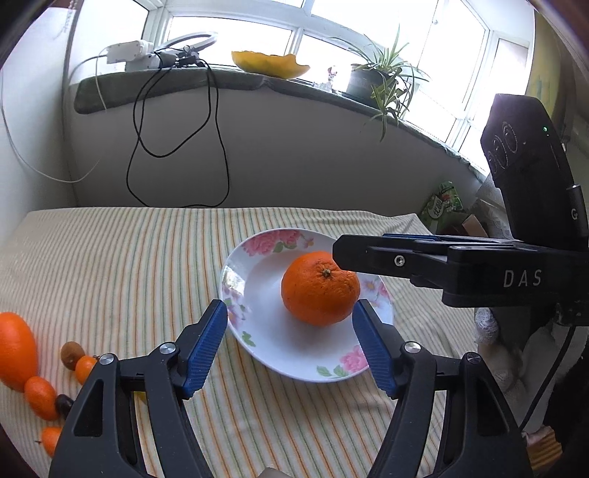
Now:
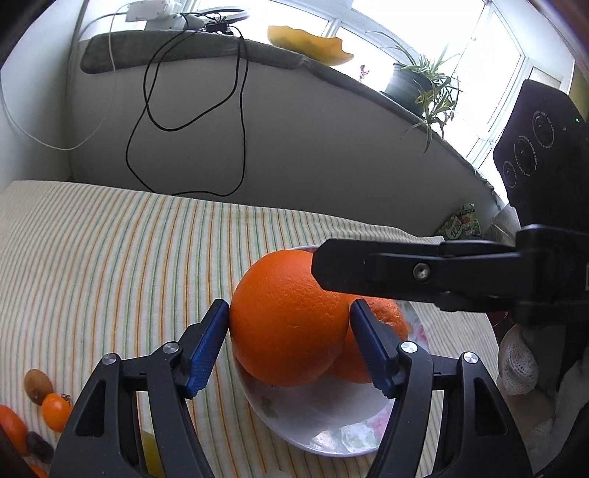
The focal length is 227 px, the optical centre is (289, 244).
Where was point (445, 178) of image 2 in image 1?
[417, 161]
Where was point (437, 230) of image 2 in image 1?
[420, 211]
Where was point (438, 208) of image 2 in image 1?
[417, 190]
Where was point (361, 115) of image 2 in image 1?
[323, 117]
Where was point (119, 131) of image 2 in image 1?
[116, 161]
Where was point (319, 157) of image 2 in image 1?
[293, 161]
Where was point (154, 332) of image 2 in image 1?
[166, 302]
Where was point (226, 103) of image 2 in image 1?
[204, 127]
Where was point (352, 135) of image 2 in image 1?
[319, 137]
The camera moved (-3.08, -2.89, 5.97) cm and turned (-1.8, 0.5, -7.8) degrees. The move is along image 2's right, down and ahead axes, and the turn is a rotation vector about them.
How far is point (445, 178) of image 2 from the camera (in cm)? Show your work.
In image 1: (417, 161)
Lens distortion: too large to triangulate
Depth by eye ≈ 54.0 cm
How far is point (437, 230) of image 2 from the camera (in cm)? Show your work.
In image 1: (420, 211)
Lens distortion: too large to triangulate
Depth by eye ≈ 73.1 cm
